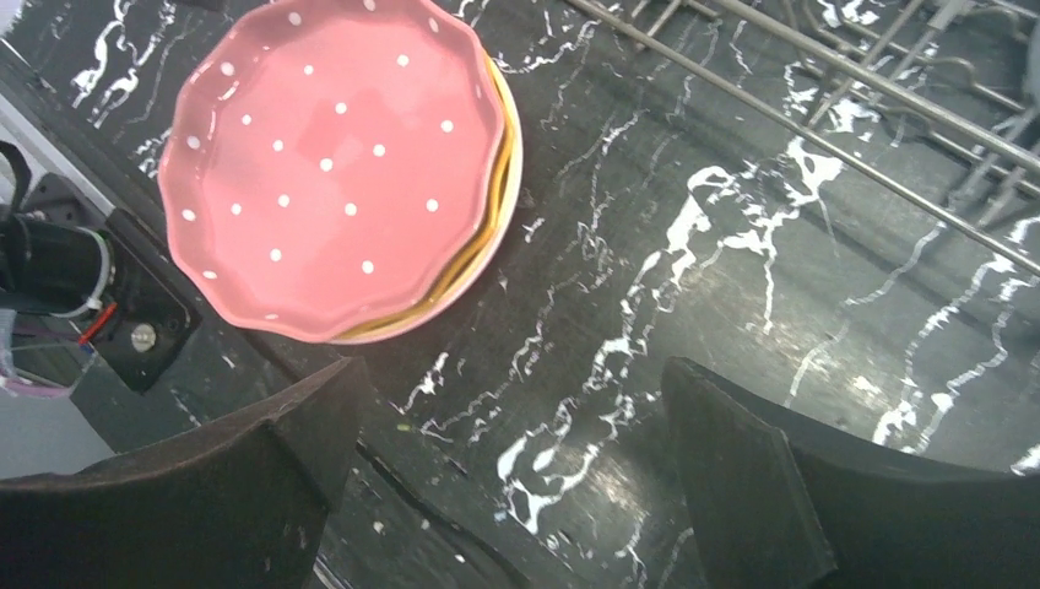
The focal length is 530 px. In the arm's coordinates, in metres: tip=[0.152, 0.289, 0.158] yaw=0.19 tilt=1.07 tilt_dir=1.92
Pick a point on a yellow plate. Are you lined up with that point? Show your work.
Yellow plate: at (467, 264)
Spot straight below the gripper: (581, 377)
Gap right in the image ≈ -0.051 m
Gap up in the image ≈ 0.058 m
Image right, in the arm's axes = (cos(yaw), sin(yaw)) = (cos(0.19), sin(0.19)) = (0.982, 0.189)
Image up, in the arm's axes = (-sin(yaw), cos(yaw)) = (-0.189, 0.982)
Move = gap right × image right + gap up × image up = -0.051 × (0.982, 0.189) + 0.058 × (-0.189, 0.982) = (-0.061, 0.047) m
Target = tip + move = (0.152, 0.289) + (-0.061, 0.047) = (0.091, 0.336) m
Distance to move = √((-0.061)² + 0.047²) = 0.077 m
Lined up (within 0.02 m)? 0.077 ≥ 0.02, so no
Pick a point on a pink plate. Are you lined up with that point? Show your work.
Pink plate: at (326, 166)
Spot straight below the gripper: (581, 377)
Gap right in the image ≈ -0.127 m
Gap up in the image ≈ 0.114 m
Image right, in the arm's axes = (cos(yaw), sin(yaw)) = (cos(0.19), sin(0.19)) = (0.982, 0.189)
Image up, in the arm's axes = (-sin(yaw), cos(yaw)) = (-0.189, 0.982)
Move = gap right × image right + gap up × image up = -0.127 × (0.982, 0.189) + 0.114 × (-0.189, 0.982) = (-0.146, 0.088) m
Target = tip + move = (0.152, 0.289) + (-0.146, 0.088) = (0.006, 0.377) m
Distance to move = √((-0.146)² + 0.088²) = 0.170 m
Lined up (within 0.02 m)? 0.170 ≥ 0.02, so no
